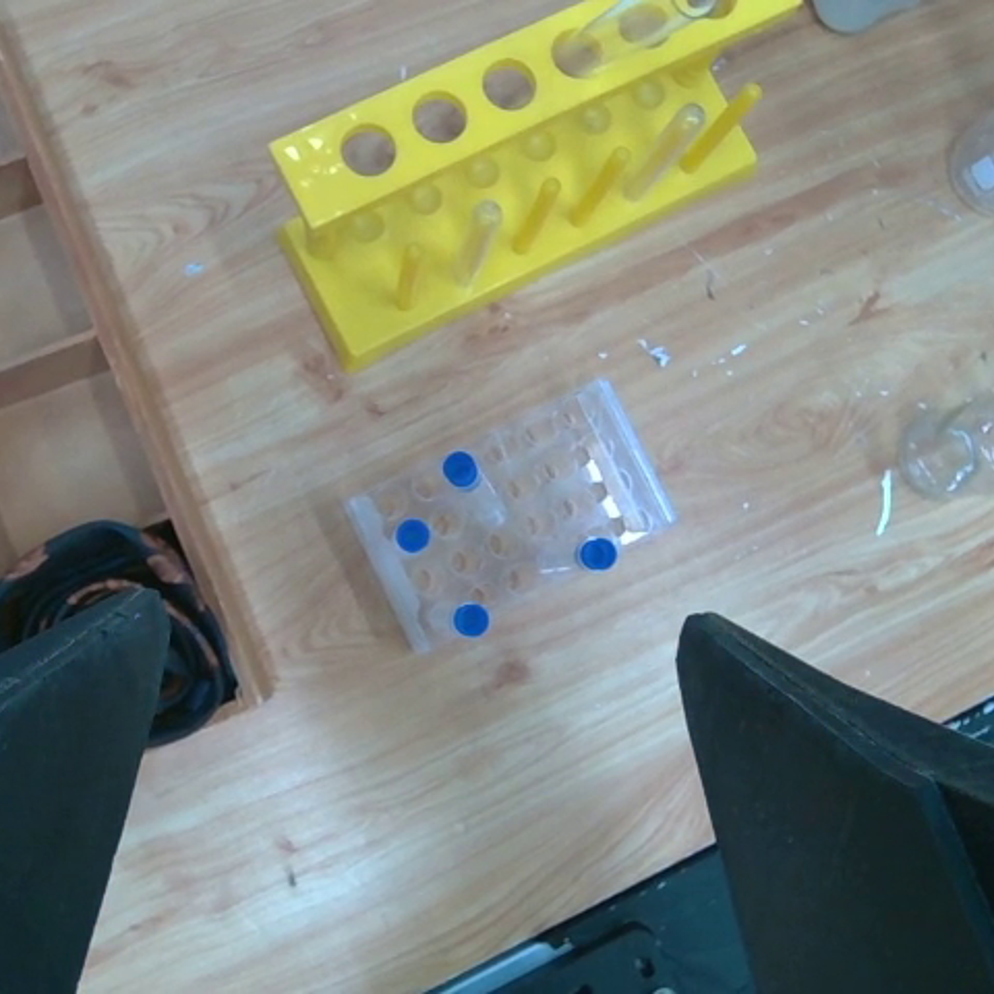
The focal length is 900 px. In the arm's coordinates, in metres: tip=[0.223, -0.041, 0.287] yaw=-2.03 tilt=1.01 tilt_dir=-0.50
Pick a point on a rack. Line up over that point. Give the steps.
Rack: at (543, 485)
Spot straight below the gripper: (385, 622)
Offset right in the picture ≈ 0.074 m
Offset up in the picture ≈ 0.065 m
Picture right, in the arm's axes = (cos(yaw), sin(yaw)) = (cos(-2.03), sin(-2.03)) = (-0.443, -0.896)
Picture up, in the arm's axes = (-sin(yaw), cos(yaw)) = (0.896, -0.443)
Move = offset right · picture right + offset up · picture up = 0.074 · (-0.443, -0.896) + 0.065 · (0.896, -0.443) = (0.025, -0.095) m
New position = tip + move = (0.223, -0.041) + (0.025, -0.095) = (0.248, -0.136) m
Length of the move = √(0.025² + (-0.095)²) = 0.098 m
Lined up already (within 0.02 m)? 0.098 ≥ 0.02, so no
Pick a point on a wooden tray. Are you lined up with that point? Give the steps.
Wooden tray: at (13, 270)
Spot straight below the gripper: (385, 622)
Offset right in the picture ≈ -0.179 m
Offset up in the picture ≈ 0.161 m
Picture right, in the arm's axes = (cos(yaw), sin(yaw)) = (cos(-2.03), sin(-2.03)) = (-0.443, -0.896)
Picture up, in the arm's axes = (-sin(yaw), cos(yaw)) = (0.896, -0.443)
Move = offset right · picture right + offset up · picture up = -0.179 · (-0.443, -0.896) + 0.161 · (0.896, -0.443) = (0.224, 0.089) m
New position = tip + move = (0.223, -0.041) + (0.224, 0.089) = (0.447, 0.048) m
Length of the move = √(0.224² + 0.089²) = 0.241 m
Lined up (within 0.02 m)? 0.241 ≥ 0.02, so no
